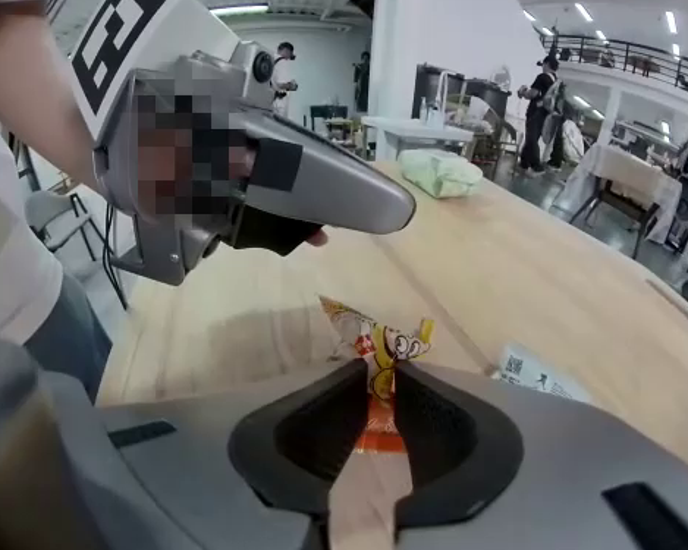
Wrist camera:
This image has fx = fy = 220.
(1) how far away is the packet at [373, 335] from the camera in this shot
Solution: 4.8 in
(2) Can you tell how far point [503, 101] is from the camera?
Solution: 65.9 in
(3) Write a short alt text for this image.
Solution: Gripper's-eye view of a bright wrapper pinched between black jaws above a wooden tabletop in a busy workspace.
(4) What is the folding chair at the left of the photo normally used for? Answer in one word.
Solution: Sitting
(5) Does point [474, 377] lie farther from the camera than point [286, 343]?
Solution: no
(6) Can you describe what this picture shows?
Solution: A gripper with black jaws holds a colourful printed wrapper over a light wooden table, while another grey handheld device is held nearby and people stand in the large room behind.
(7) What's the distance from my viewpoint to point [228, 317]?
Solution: 7.6 in
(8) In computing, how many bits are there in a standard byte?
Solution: A standard byte has eight bits.
